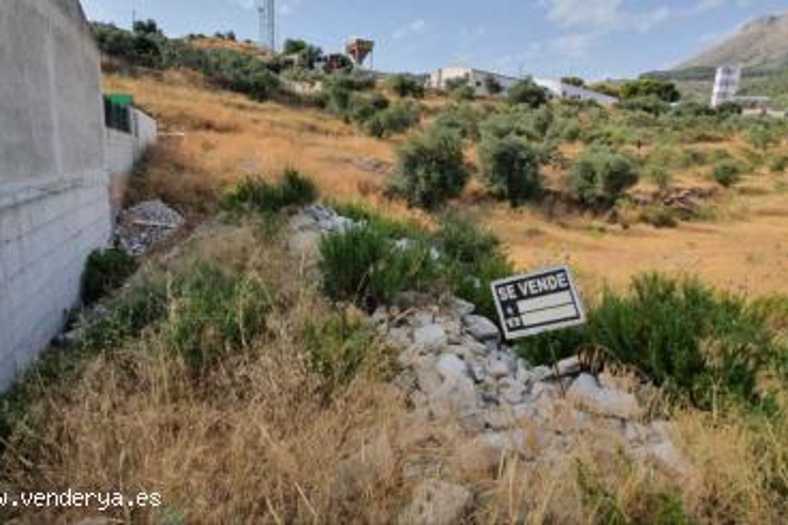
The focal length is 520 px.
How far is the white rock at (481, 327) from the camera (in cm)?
383.9
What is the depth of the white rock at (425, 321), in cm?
394.0
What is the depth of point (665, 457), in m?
2.340
